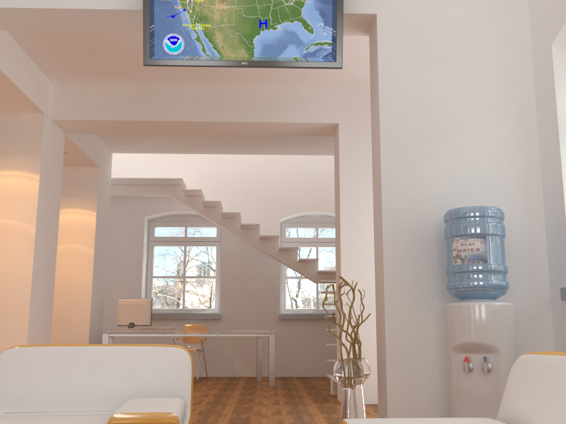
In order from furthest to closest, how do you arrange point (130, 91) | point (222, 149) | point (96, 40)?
point (222, 149), point (130, 91), point (96, 40)

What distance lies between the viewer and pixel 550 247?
424cm

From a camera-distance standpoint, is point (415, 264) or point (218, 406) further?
point (218, 406)

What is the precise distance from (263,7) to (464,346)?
2612mm

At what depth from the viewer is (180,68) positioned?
21.4 ft

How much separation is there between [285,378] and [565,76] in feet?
22.8

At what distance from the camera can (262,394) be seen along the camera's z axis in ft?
24.4

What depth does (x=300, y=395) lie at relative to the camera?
7.27m

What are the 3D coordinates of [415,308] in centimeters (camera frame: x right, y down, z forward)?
(88, 64, 420)

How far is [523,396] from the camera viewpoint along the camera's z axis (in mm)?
2160

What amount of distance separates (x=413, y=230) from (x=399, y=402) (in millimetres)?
1128

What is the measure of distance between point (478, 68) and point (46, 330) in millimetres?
5124

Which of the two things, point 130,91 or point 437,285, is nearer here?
point 437,285

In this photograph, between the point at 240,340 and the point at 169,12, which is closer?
the point at 169,12

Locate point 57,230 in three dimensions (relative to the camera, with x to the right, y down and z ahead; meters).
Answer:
(-2.55, 0.21, 7.16)

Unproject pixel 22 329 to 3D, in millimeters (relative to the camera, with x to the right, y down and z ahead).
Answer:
(-2586, 1166, 6301)

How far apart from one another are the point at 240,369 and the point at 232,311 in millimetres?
942

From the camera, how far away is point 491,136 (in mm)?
4434

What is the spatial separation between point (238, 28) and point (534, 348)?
294 centimetres

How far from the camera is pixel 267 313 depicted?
1049cm

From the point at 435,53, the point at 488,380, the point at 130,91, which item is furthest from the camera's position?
the point at 130,91

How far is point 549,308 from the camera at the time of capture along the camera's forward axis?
13.9 ft

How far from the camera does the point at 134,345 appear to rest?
3.06 m
